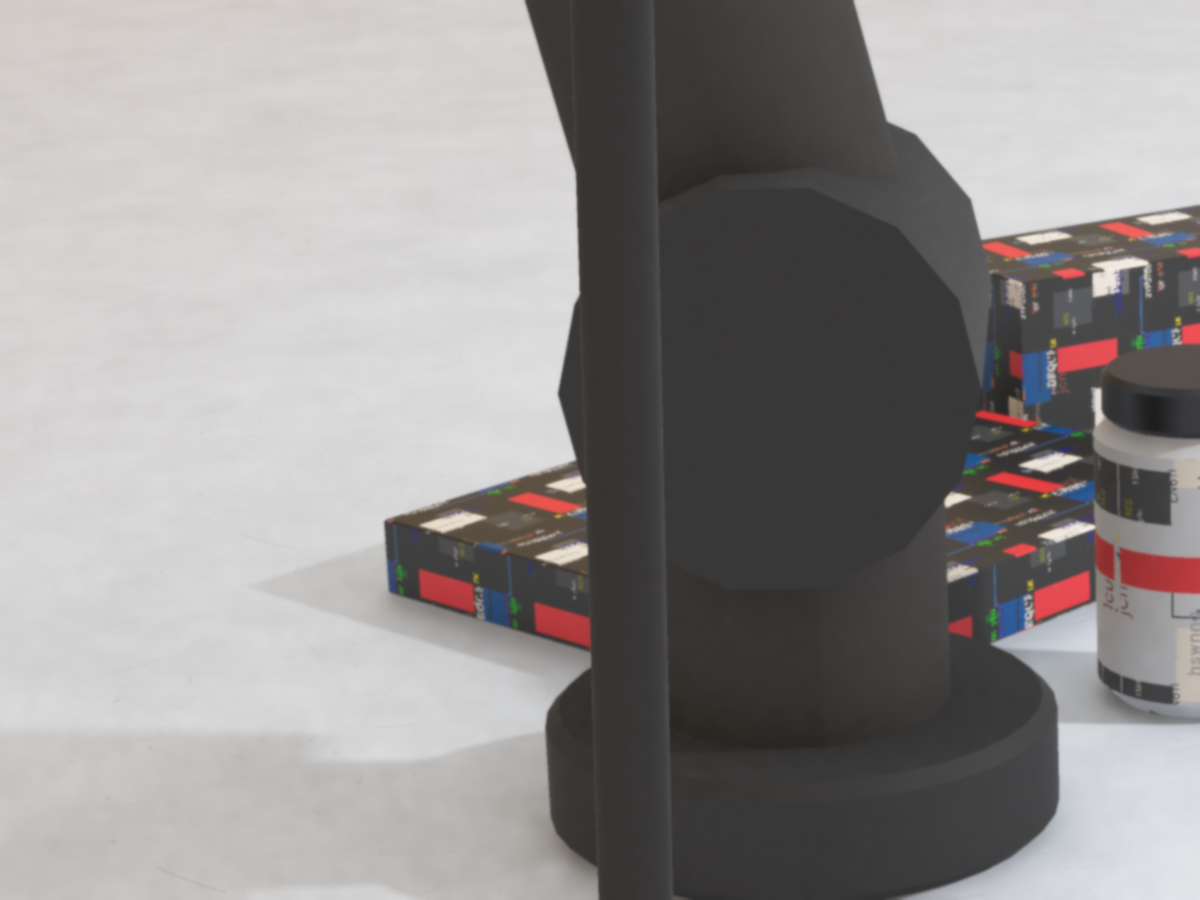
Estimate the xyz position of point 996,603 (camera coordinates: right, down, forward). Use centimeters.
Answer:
(12.6, 4.9, 121.2)

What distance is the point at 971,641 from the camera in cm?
111.1

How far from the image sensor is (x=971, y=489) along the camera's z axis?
1287 mm

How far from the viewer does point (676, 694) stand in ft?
3.444

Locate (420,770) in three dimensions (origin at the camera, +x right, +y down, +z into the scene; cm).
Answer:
(-5.3, 9.5, 113.2)

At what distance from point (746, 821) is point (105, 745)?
0.810ft

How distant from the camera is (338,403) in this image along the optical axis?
1.540m

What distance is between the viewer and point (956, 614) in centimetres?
120.0

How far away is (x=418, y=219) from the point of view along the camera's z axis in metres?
1.865

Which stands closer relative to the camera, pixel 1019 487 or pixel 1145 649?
pixel 1145 649

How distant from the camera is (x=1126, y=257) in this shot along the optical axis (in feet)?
4.564

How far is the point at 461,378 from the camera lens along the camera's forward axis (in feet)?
5.145

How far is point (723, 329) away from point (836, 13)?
90mm

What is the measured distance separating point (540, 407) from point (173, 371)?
0.585ft

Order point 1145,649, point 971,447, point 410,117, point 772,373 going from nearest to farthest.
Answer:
point 772,373, point 1145,649, point 971,447, point 410,117

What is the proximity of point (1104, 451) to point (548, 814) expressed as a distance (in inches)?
7.80

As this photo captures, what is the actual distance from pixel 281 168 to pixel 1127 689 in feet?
3.098

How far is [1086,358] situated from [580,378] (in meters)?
0.427

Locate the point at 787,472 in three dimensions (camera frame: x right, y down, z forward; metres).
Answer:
(0.049, 0.006, 0.994)

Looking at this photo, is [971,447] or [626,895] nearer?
[626,895]

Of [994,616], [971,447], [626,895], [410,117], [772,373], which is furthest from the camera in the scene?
[410,117]

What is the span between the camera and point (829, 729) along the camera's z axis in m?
1.032

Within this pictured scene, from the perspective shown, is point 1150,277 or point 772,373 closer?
point 772,373
